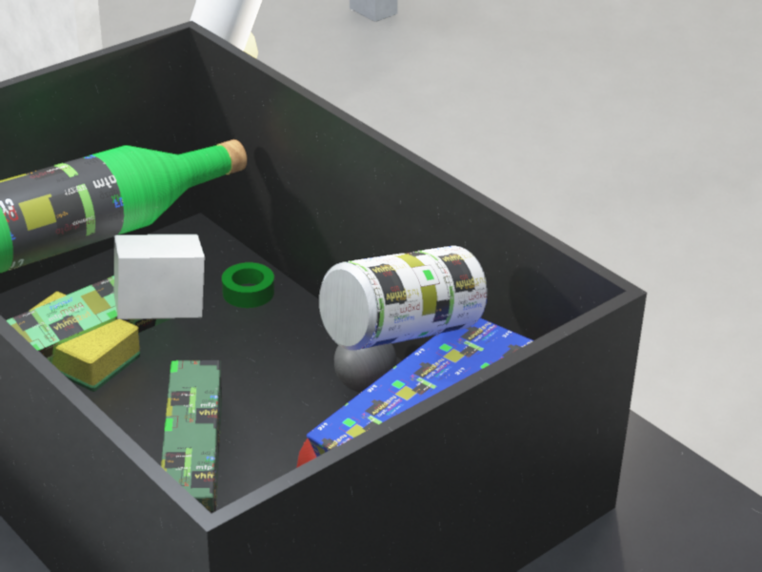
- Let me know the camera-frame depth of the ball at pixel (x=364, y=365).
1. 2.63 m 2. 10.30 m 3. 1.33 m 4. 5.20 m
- 3
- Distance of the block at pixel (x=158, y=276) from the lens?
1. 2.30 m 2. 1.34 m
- 2
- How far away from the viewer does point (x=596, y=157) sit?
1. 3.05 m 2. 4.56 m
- 1
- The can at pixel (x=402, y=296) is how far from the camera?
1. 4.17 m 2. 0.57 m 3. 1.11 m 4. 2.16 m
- 3
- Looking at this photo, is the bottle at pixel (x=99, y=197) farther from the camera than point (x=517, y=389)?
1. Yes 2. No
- 1
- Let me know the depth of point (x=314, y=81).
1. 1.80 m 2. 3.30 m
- 2
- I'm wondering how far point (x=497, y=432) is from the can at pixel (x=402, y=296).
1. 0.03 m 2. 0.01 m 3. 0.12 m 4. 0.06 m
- 3
